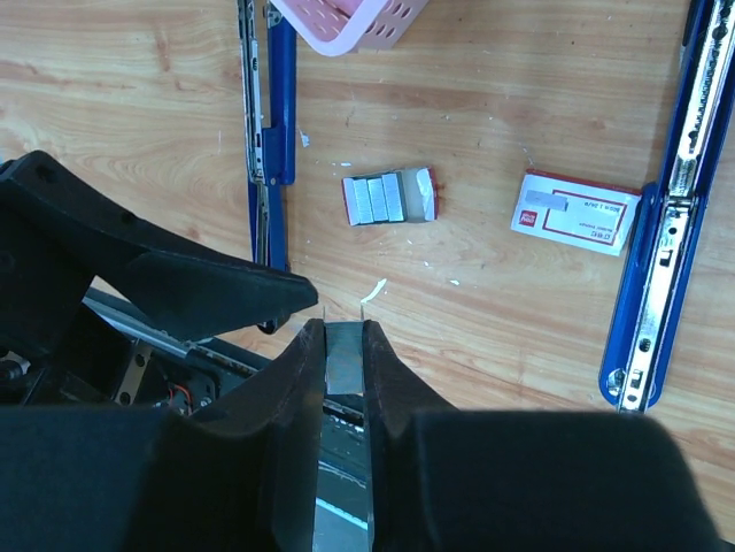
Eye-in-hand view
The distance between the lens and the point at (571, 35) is 0.259 metres.
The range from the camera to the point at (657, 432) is 0.033 metres.
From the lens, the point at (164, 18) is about 0.391 metres away.
